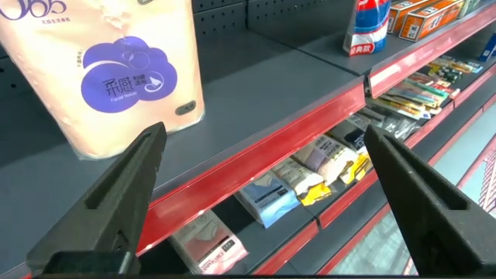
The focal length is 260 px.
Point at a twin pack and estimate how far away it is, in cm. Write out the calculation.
Pixel: (266, 197)
Endpoints: (249, 212), (286, 184)
Size in the image = sqrt((286 - 249)^2 + (212 - 184)^2) = 46 px
True size ≈ 12.6 cm
Distance from the camera = focal length * true size / size in the image = 260 * 12.6 / 46 = 71.2 cm
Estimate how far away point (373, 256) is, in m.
1.085
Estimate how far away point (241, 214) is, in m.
0.700
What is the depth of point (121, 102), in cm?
25.3
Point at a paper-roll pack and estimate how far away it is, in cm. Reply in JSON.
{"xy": [102, 53], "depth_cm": 21.8}
